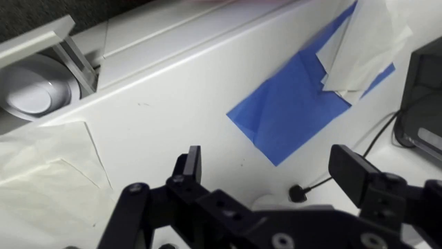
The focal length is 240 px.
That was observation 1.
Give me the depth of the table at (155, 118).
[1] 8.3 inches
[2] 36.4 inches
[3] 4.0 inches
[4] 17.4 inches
4

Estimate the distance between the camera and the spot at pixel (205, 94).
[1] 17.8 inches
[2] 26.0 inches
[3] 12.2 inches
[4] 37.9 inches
1

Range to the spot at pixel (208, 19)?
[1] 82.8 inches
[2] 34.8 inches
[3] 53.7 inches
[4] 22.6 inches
4

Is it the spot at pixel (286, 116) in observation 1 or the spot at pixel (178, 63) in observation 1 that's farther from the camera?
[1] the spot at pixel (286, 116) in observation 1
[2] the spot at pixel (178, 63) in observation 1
1

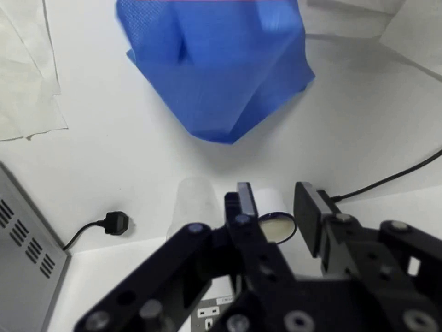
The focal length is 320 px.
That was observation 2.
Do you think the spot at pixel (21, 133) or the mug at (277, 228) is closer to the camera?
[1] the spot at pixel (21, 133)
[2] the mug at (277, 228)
1

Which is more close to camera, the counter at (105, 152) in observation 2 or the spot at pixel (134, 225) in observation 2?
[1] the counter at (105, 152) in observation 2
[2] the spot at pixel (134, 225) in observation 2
1

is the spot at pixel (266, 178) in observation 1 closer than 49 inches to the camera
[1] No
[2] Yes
2

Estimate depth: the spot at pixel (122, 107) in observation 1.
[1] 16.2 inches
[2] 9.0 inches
1

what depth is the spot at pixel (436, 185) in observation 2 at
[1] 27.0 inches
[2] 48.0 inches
1

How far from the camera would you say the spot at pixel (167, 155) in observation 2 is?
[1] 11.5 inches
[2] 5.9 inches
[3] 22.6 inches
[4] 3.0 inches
3

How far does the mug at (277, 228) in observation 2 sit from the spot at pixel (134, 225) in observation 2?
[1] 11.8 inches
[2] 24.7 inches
1

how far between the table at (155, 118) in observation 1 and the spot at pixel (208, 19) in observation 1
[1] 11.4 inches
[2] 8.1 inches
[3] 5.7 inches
1

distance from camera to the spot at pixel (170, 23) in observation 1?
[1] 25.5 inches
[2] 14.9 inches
1

